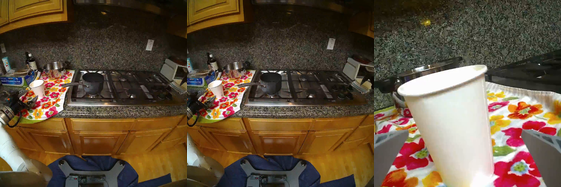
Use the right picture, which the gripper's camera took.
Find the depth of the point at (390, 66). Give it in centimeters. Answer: 57.6 cm
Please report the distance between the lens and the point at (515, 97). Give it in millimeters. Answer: 379 mm
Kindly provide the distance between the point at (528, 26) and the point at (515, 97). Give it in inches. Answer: 20.3 in
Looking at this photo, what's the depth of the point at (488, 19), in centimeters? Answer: 67.9 cm
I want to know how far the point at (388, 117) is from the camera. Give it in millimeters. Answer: 452 mm
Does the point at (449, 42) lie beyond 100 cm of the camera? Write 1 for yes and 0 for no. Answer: 0
